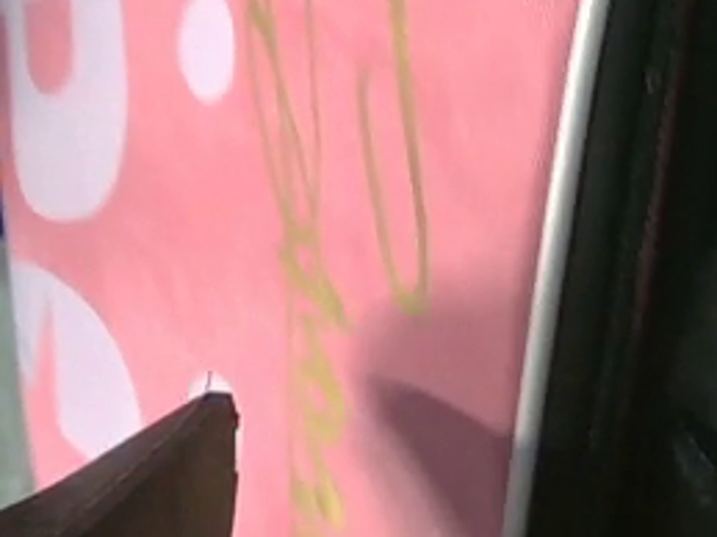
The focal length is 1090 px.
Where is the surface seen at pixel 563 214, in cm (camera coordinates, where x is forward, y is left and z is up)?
(11.5, -2.2, 0.6)

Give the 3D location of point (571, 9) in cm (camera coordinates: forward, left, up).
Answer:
(11.2, -2.2, 2.7)

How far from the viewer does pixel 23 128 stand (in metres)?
0.282

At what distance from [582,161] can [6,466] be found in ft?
1.187

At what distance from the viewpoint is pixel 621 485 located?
12.5cm

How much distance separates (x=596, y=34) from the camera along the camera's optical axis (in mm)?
109

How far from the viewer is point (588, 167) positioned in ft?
0.368

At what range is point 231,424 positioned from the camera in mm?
152

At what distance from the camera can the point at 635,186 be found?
4.42 inches

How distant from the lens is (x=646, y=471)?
0.130m

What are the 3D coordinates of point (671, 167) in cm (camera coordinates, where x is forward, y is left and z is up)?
(11.1, -3.3, 1.1)

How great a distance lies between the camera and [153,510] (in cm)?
11.6

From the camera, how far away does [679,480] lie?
118 millimetres
